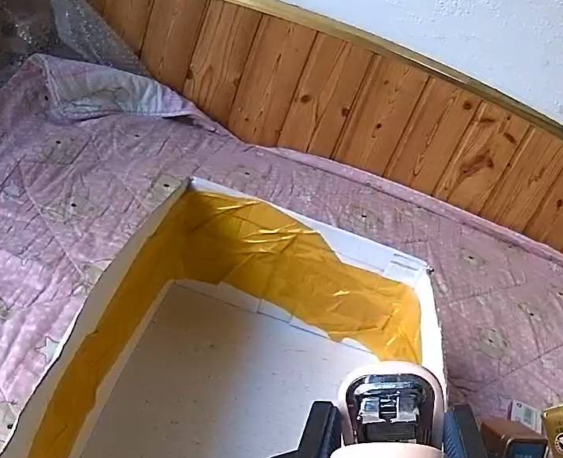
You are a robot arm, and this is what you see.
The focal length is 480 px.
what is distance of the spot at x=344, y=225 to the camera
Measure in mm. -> 661 mm
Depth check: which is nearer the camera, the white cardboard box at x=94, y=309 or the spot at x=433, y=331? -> the white cardboard box at x=94, y=309
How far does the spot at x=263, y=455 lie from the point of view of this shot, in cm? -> 34.1 cm
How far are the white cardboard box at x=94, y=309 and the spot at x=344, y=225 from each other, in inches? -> 17.0 in
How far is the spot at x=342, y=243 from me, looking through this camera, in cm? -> 41.0 cm
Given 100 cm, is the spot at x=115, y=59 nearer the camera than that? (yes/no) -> yes
